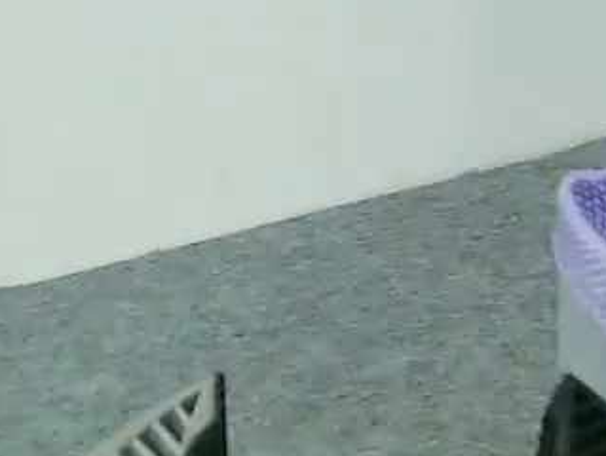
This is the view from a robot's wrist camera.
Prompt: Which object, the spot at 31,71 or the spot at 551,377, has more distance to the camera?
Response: The spot at 31,71.

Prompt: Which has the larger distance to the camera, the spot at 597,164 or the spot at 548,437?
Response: The spot at 597,164.

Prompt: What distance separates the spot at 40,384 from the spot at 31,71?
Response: 6.8 inches.

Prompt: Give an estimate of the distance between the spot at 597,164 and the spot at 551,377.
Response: 8.3 inches.

